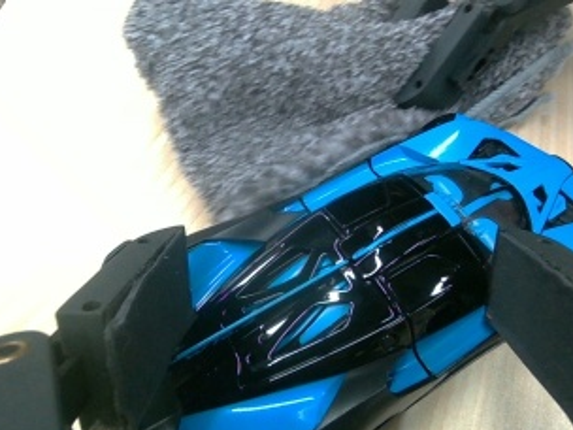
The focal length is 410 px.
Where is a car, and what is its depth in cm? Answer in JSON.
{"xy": [340, 278], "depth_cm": 8.8}
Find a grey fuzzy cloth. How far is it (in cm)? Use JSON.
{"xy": [276, 78], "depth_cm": 13.1}
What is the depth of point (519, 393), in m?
0.11
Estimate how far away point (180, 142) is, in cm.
13.3
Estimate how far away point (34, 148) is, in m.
0.17
